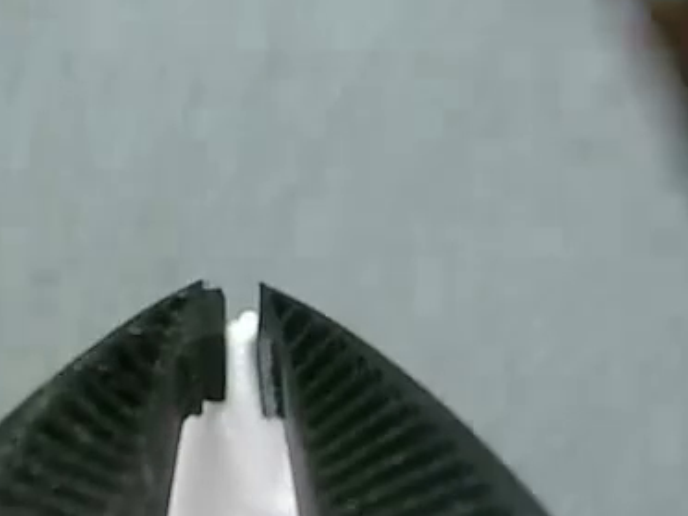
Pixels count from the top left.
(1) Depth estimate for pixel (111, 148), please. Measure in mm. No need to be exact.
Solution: 373 millimeters
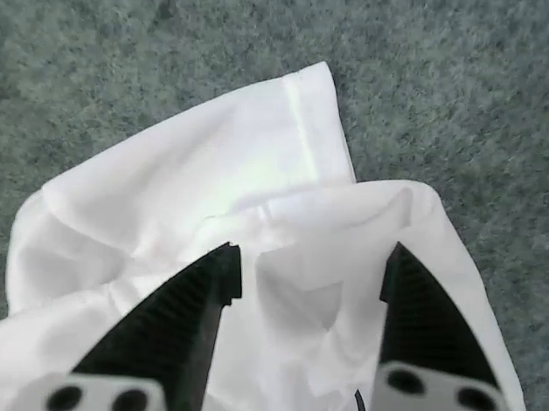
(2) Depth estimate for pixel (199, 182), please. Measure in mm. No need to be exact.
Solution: 151 millimeters
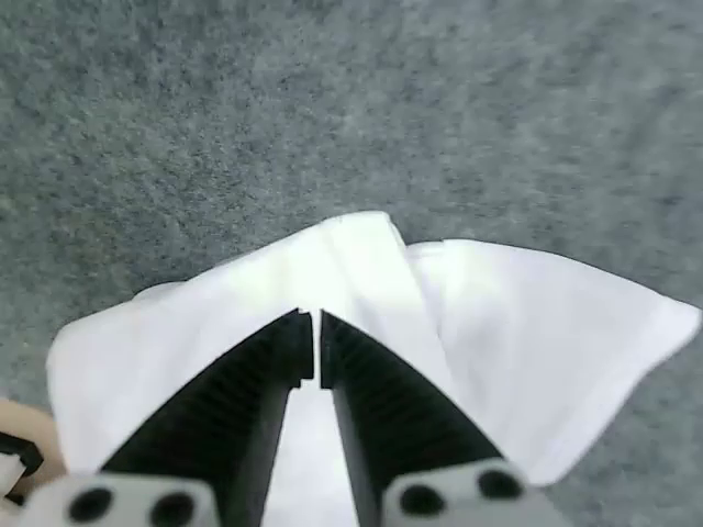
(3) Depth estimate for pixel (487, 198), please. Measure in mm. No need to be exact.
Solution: 179 millimeters
